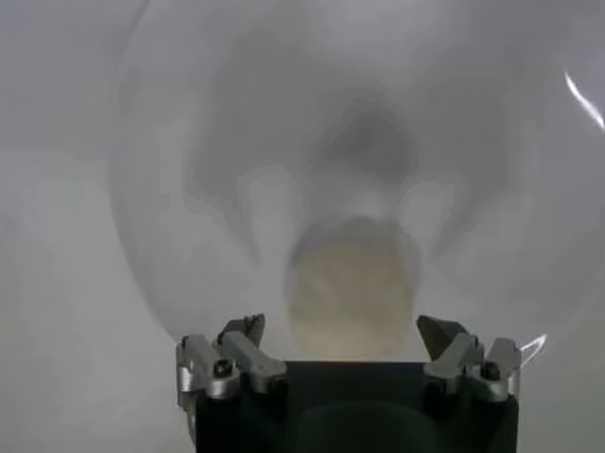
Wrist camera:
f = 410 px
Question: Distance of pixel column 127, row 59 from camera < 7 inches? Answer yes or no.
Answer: no

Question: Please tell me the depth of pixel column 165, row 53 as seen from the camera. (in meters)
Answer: 0.240 meters

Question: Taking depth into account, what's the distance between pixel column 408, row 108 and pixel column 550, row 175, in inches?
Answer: 4.3 inches

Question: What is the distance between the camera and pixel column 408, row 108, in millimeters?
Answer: 265 millimeters

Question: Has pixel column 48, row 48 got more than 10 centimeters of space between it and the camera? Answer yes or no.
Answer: yes

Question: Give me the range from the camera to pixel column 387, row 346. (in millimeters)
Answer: 288 millimeters

